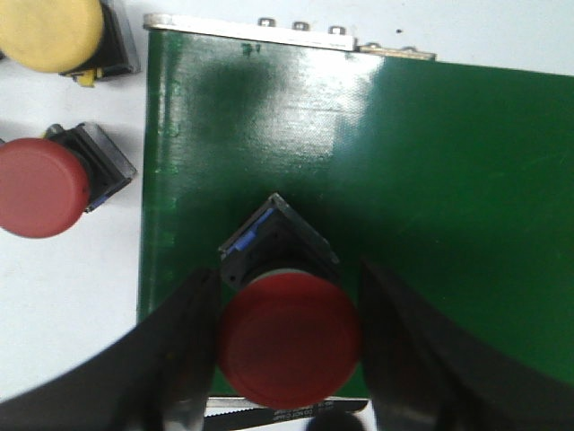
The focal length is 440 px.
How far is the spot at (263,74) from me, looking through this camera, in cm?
Estimated at 16.8 cm.
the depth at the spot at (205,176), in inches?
I'd say 6.8 in.
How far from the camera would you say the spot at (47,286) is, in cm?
It's roughly 24.7 cm from the lens.
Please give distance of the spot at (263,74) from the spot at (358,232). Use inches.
It's about 2.9 in.
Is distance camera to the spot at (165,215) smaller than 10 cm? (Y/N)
N.
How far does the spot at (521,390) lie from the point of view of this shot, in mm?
The spot at (521,390) sits about 64 mm away.
